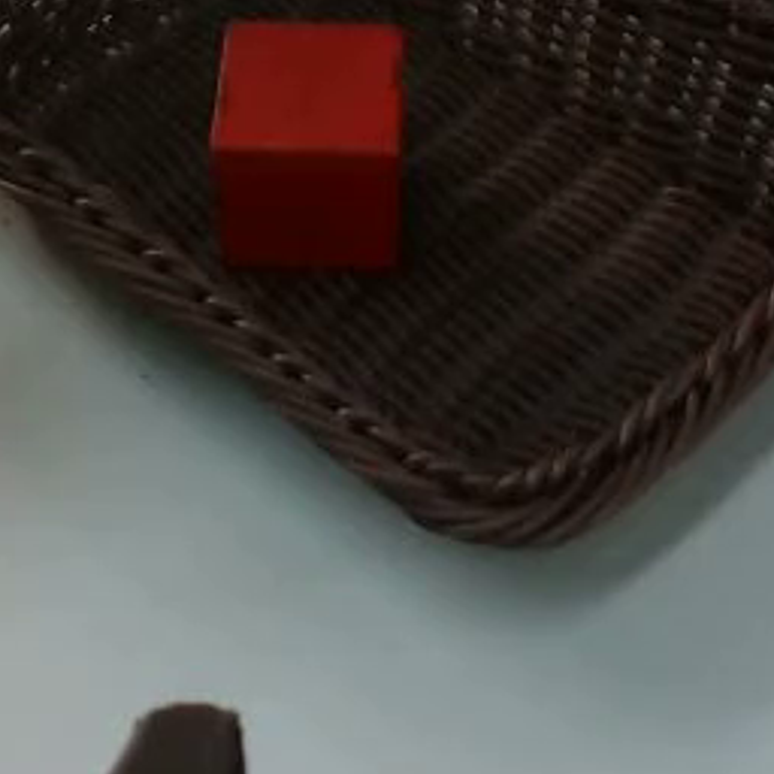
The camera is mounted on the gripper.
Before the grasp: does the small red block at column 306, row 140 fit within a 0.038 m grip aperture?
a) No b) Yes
a)
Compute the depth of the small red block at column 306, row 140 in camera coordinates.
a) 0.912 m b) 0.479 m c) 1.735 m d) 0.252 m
b)
